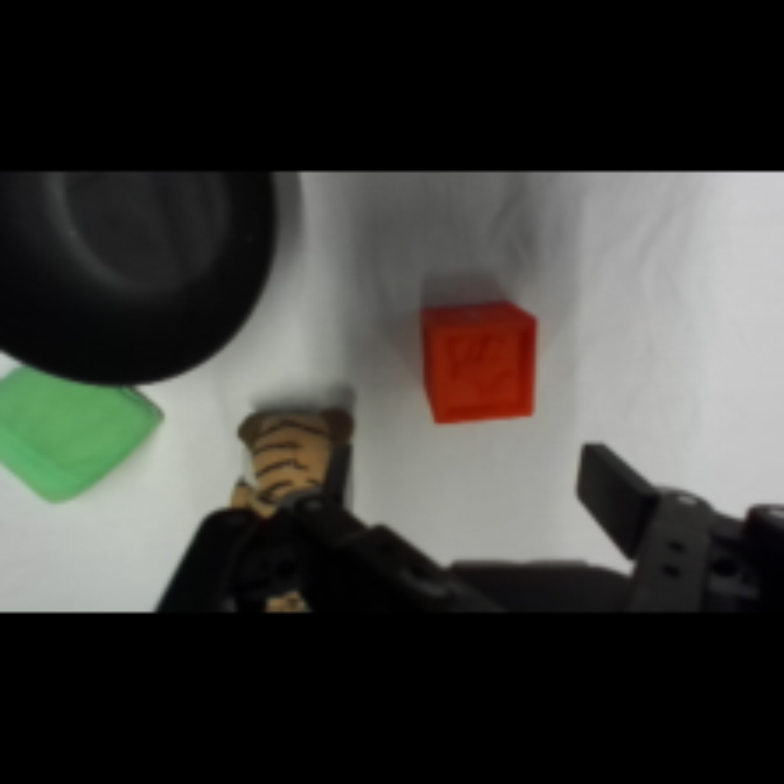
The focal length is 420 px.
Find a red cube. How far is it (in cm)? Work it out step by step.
Pixel: (477, 362)
Edge pixels: (425, 362), (533, 362)
Span in pixels = 533 − 425 = 108 px
True span ≈ 5.8 cm
Depth = focal length × true span ÷ span in pixels = 420 × 5.8 ÷ 108 = 22.6 cm
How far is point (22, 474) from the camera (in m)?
0.258
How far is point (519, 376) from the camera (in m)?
0.230
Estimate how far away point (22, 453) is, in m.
0.250
